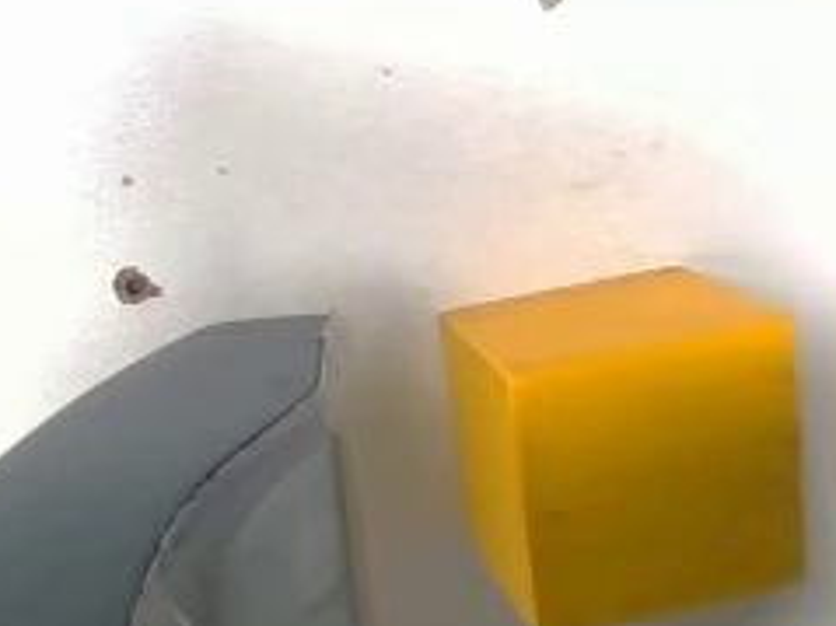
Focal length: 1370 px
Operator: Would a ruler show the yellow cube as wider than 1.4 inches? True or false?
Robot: True.
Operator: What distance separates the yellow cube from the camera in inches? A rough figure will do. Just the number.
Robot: 7
